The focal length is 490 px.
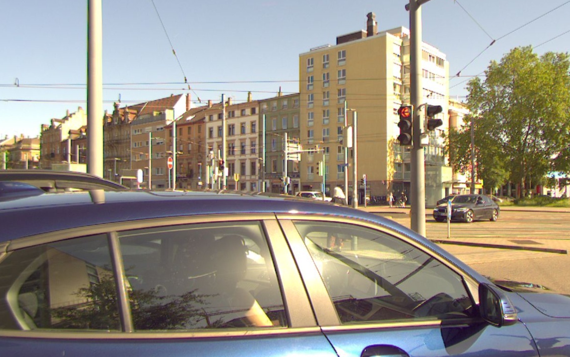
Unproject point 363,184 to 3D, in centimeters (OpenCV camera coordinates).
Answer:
(1114, 86, 7019)

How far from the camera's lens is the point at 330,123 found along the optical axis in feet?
243

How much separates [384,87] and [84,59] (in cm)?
6305

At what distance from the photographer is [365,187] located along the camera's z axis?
6972 centimetres

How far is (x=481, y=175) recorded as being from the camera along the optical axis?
199 ft

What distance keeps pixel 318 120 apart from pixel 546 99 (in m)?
30.7

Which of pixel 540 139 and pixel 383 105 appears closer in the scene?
pixel 383 105

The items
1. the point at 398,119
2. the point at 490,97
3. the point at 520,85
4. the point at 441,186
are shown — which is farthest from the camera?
the point at 490,97

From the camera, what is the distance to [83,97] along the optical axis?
8.52m

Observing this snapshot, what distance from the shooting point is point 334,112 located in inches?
2900

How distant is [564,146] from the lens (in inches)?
2537

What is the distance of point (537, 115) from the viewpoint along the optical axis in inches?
2420

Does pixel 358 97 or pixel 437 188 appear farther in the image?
pixel 358 97

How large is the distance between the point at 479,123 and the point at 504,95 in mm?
4546

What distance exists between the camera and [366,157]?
69.7m

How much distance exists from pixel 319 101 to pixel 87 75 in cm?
6817

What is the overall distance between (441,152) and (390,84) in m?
11.5

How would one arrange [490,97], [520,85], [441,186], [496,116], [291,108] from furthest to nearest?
[291,108] > [490,97] > [496,116] > [520,85] > [441,186]

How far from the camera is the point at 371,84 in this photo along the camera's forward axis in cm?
6929

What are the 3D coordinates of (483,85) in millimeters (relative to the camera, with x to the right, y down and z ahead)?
(28013, -12456, 69835)

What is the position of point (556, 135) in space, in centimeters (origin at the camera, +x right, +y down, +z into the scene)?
(3347, -503, 6112)

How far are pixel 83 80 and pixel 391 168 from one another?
63375 millimetres

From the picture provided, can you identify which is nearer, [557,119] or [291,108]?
[557,119]
